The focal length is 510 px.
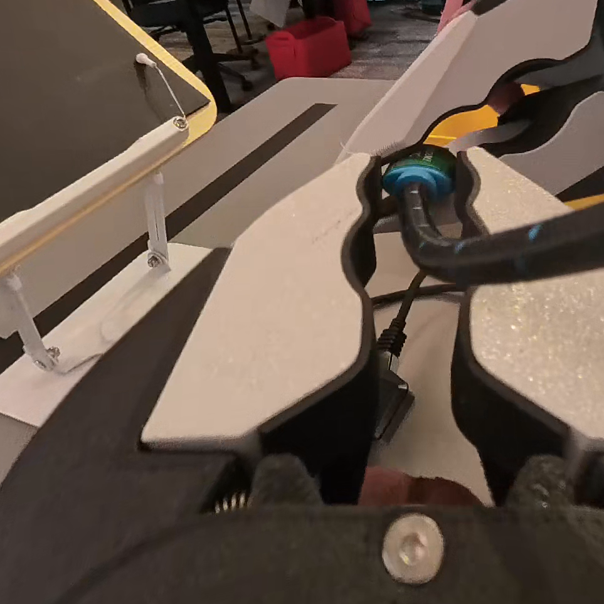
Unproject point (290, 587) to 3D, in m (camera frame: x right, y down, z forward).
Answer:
(0.000, 0.025, 0.054)

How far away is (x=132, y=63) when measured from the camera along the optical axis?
0.50 m

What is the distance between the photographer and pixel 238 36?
3848 millimetres

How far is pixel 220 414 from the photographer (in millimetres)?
73

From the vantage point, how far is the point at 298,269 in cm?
9.1

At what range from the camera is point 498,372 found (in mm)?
69

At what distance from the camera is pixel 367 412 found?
0.08m

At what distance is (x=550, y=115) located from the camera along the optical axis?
0.15m

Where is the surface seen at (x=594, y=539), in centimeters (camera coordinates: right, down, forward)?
(2.9, 2.3, 5.0)

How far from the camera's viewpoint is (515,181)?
0.10 meters

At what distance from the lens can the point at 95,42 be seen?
488 millimetres
